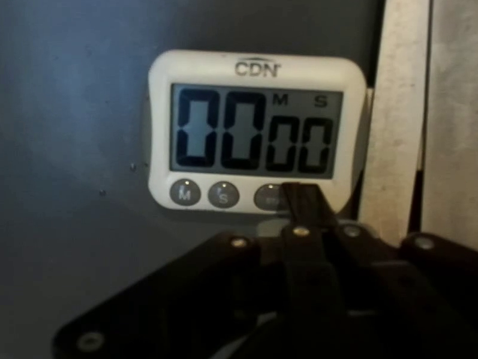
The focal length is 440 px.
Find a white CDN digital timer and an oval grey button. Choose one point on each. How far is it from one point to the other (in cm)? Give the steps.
White CDN digital timer: pixel (256, 113), depth ≈ 16.2 cm
Oval grey button: pixel (184, 190), depth ≈ 17.0 cm
Gap across the image ≈ 3.9 cm
Depth gap = 17.0 - 16.2 = 0.8 cm
Total distance = sqrt(gap across the image^2 + depth gap^2) = sqrt(3.9^2 + 0.8^2) = 4.0 cm
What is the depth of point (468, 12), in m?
0.17
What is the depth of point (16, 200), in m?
0.20
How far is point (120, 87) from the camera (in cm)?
18.6
